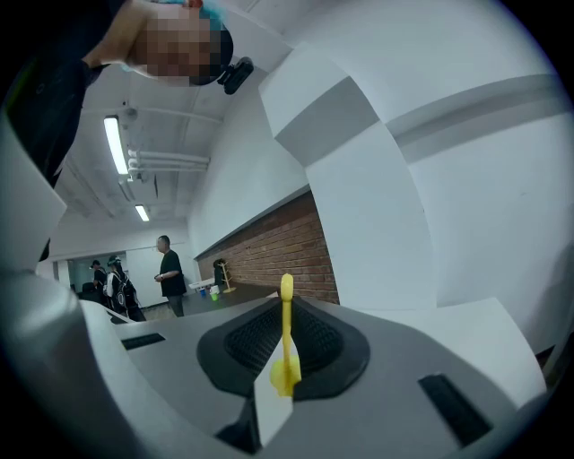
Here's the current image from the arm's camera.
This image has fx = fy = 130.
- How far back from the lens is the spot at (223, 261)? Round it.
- 214 centimetres.
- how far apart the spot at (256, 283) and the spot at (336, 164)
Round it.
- 142 centimetres.
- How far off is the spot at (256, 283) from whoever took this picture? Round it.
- 147 centimetres.
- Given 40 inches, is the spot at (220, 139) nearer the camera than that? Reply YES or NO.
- NO.
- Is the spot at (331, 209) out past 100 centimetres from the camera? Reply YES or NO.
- NO.
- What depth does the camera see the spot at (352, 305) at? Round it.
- 53 centimetres.
